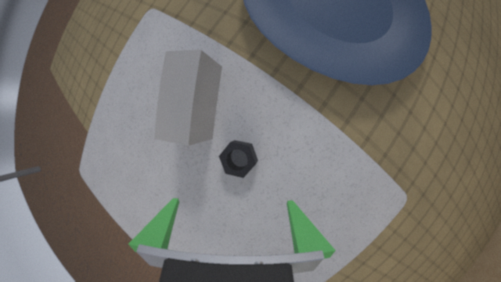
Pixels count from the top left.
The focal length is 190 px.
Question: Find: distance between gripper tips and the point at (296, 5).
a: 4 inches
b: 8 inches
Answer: b

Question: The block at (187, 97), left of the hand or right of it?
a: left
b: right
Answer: a

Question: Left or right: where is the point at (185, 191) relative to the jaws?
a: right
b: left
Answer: b

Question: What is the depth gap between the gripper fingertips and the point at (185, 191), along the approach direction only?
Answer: 2 inches

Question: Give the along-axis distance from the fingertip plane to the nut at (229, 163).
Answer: 2 inches

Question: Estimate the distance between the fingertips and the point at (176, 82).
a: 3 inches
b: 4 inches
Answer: b

